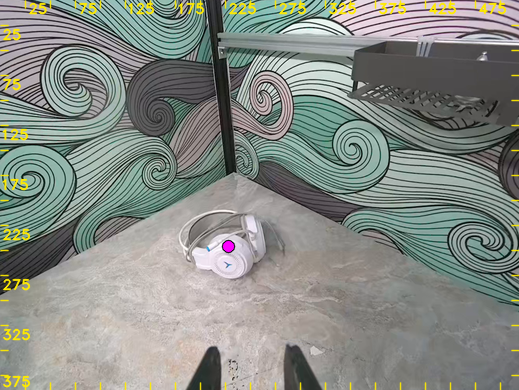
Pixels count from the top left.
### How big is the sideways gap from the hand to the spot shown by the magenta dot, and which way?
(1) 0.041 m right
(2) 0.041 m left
2

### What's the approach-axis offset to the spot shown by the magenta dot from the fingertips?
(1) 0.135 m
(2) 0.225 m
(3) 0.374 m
3

